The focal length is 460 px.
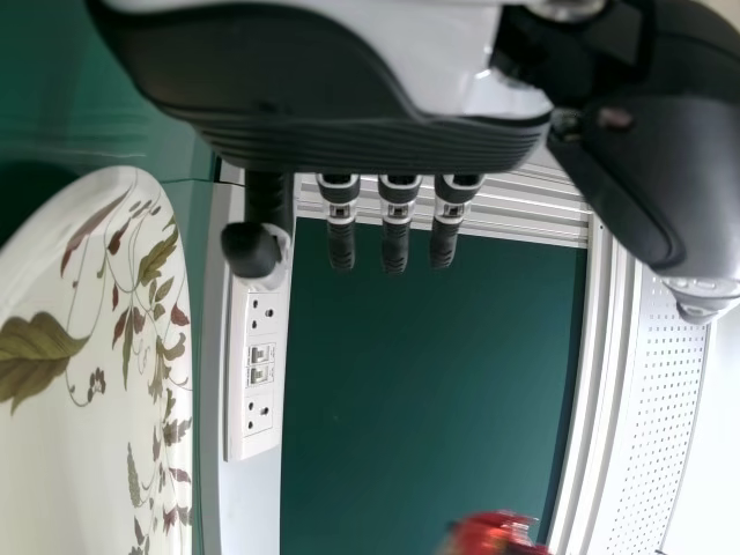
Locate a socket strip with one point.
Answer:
[257, 370]

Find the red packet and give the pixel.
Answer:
[493,534]

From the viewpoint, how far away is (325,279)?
534mm

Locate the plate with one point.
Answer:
[71, 461]
